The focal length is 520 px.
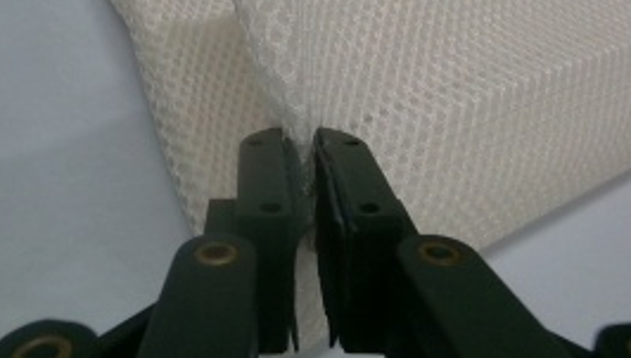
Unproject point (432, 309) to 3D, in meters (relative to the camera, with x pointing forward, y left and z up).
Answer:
(0.064, -0.013, -0.015)

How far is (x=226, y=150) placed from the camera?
0.155 m

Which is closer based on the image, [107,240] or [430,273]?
[430,273]

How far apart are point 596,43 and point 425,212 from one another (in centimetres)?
12.5

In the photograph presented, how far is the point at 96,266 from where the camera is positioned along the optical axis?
0.457 feet

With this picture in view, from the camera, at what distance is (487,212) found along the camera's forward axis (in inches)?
7.28

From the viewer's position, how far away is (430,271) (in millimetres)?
71

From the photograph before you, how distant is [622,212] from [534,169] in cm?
6.7

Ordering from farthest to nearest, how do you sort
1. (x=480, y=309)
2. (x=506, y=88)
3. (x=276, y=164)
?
(x=506, y=88) > (x=276, y=164) > (x=480, y=309)

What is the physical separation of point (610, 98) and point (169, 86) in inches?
7.11

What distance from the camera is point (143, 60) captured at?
0.160 meters

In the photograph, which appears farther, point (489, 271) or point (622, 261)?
point (622, 261)

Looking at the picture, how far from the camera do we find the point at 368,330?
3.27 inches

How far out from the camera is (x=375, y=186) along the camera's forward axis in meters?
0.088

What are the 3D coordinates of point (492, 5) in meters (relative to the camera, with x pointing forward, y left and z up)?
(0.217, -0.072, 0.071)

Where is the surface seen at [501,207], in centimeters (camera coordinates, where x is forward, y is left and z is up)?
(18.9, -6.3, -0.9)

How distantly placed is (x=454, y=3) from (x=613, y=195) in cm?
11.0

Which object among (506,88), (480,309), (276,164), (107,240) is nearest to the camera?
(480,309)

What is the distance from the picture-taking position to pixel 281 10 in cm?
10.7

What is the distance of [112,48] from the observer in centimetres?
16.4

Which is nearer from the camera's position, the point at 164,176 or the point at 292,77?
the point at 292,77

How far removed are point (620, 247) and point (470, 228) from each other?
8.6cm

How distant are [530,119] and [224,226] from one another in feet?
0.494
